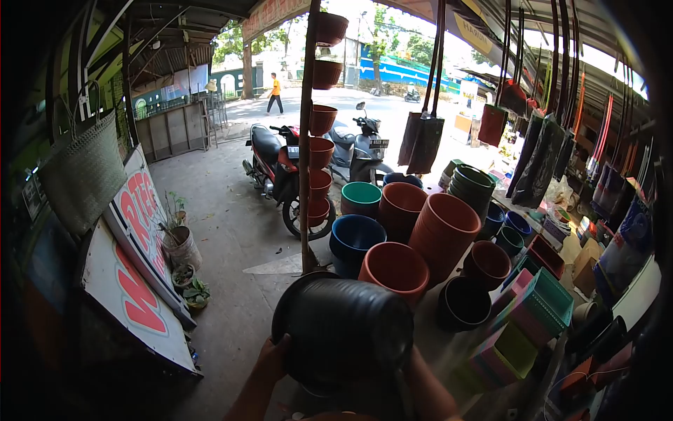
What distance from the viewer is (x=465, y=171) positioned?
1119mm

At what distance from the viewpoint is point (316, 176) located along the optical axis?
1.080 m

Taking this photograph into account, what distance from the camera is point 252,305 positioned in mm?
1499

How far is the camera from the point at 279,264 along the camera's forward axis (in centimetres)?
186.5

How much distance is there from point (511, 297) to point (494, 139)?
1029mm

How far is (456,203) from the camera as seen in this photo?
978 millimetres

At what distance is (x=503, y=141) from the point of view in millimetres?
4332

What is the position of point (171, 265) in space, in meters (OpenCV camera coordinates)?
(-1.518, 0.472, 1.493)

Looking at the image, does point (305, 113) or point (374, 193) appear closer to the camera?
point (305, 113)

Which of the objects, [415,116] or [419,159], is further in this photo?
[419,159]

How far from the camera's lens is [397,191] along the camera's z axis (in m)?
1.214

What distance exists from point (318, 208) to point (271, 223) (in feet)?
4.354

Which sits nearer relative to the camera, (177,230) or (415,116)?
(415,116)

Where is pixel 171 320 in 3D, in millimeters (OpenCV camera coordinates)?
(-1104, 709, 978)

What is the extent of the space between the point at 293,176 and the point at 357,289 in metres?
1.615

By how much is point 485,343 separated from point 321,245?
1226 millimetres

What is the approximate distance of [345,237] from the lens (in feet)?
4.095

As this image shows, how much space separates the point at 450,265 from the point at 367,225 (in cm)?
50.8

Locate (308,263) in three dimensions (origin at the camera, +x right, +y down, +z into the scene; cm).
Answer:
(-21.3, 36.3, 152.3)

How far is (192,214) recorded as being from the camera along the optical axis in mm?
2281

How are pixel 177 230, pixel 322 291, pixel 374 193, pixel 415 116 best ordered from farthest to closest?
pixel 177 230 → pixel 374 193 → pixel 415 116 → pixel 322 291

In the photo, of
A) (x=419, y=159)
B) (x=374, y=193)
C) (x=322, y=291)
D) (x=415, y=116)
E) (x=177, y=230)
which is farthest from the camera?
(x=177, y=230)

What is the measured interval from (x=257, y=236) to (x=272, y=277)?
0.580 metres
